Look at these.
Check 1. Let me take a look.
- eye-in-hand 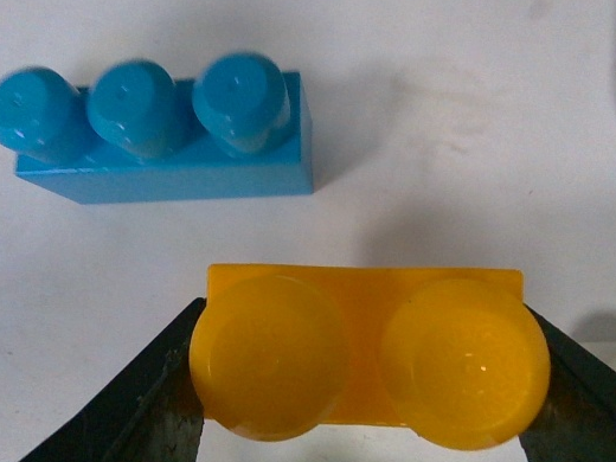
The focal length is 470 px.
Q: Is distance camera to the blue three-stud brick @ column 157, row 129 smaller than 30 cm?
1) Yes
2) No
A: 1
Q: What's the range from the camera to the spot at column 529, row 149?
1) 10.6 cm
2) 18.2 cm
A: 2
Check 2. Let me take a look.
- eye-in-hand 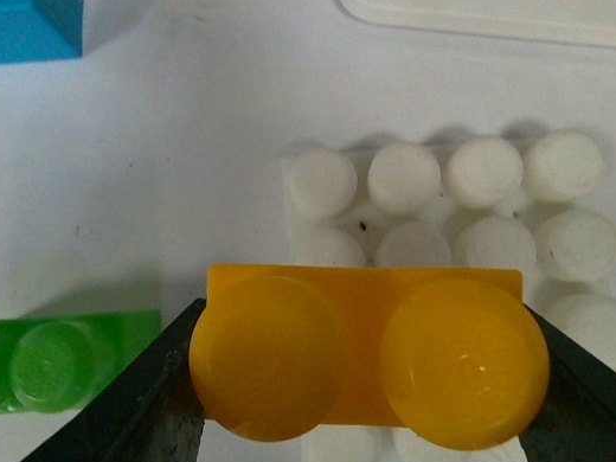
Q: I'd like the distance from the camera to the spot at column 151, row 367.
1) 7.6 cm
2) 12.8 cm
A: 1
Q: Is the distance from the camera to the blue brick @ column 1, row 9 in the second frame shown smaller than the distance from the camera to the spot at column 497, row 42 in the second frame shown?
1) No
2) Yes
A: 2
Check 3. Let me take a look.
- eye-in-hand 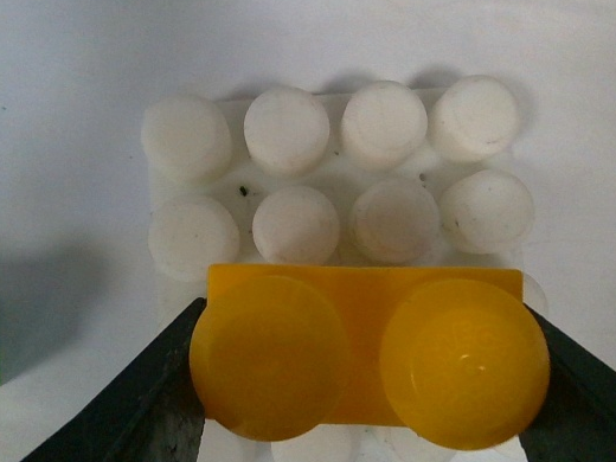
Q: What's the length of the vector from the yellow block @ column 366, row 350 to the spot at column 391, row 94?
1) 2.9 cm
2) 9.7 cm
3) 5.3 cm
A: 2
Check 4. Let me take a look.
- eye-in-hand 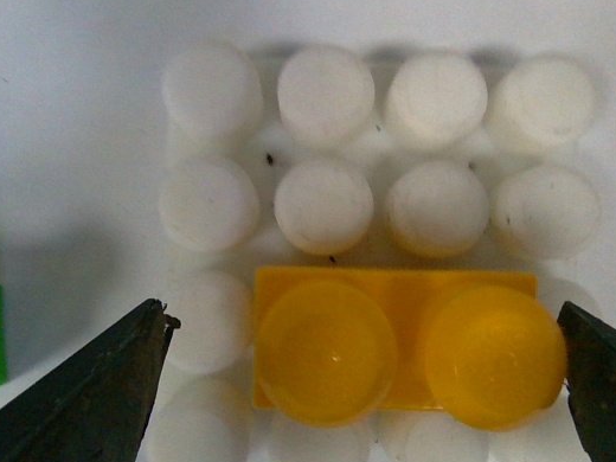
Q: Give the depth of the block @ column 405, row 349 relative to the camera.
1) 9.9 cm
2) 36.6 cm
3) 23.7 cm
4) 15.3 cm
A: 1
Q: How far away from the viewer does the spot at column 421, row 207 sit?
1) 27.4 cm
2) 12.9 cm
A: 2
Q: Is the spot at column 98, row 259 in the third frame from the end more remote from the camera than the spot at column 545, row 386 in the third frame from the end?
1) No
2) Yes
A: 2
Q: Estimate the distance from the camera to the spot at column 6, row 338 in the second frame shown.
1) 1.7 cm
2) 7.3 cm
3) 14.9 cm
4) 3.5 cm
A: 3
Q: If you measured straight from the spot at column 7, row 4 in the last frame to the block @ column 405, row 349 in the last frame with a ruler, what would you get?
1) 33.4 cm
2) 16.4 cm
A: 2
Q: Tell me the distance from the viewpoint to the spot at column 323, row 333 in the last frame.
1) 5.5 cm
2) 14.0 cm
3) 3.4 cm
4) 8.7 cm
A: 4
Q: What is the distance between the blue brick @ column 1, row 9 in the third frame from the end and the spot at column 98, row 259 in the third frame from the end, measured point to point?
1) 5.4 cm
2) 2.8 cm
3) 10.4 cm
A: 3
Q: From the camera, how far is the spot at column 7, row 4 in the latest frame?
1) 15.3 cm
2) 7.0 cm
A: 1
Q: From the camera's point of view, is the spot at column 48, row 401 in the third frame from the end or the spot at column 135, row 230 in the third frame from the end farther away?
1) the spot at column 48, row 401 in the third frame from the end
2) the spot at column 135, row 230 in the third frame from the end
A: 2
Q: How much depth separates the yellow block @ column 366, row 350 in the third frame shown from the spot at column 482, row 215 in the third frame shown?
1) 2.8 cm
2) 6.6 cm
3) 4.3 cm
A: 2
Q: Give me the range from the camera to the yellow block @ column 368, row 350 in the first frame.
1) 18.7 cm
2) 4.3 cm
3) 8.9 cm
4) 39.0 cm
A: 3
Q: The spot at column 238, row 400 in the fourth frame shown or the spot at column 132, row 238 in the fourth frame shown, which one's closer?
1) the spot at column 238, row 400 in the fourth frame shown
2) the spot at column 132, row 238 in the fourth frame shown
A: 1
